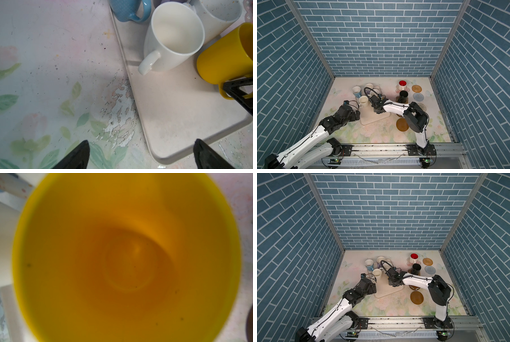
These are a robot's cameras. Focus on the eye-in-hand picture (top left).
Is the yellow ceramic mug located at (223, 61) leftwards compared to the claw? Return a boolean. False
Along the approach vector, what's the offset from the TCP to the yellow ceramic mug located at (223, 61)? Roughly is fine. 0.12 metres
